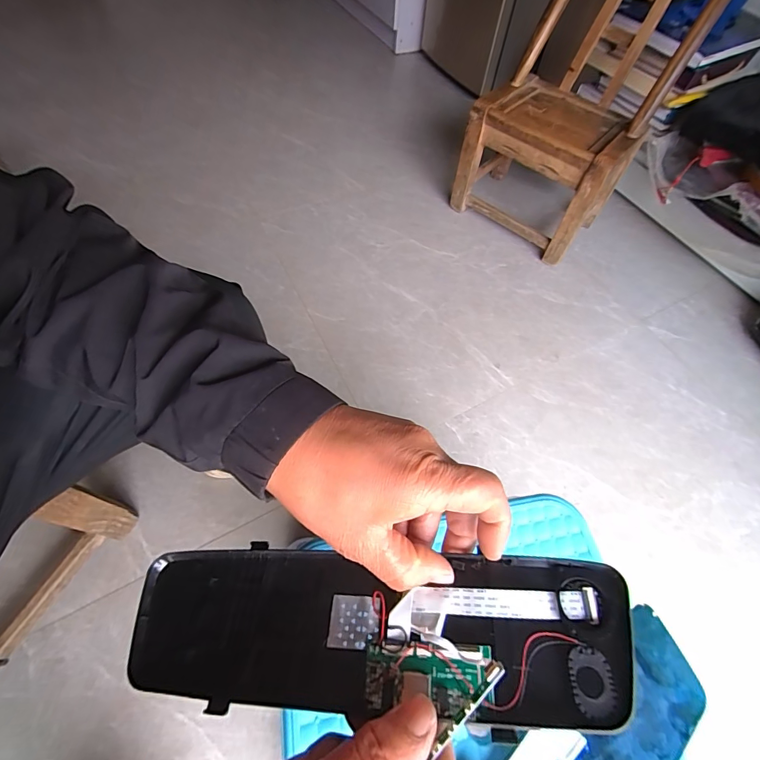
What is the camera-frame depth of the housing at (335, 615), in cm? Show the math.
Opposite edges: (135, 627), (632, 651)
Actual size parallel to the image plane ≈ 28.7 cm
Apparent size = sqrt((632 - 135)^2 + (651 - 627)^2) = 498 px
Focal length ≈ 390 px
Distance = focal length * actual size / apparent size = 390 * 28.7 / 498 = 22.5 cm
